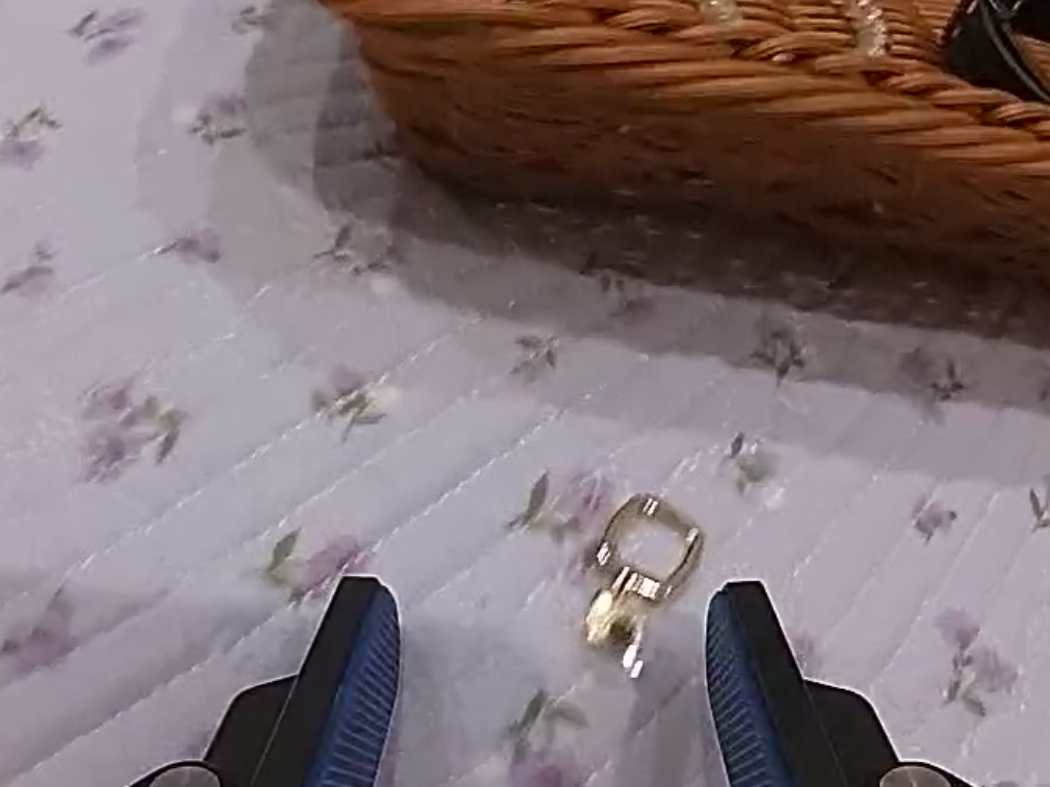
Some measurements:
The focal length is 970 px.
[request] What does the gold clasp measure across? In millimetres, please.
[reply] 14 mm
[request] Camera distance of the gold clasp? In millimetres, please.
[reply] 144 mm
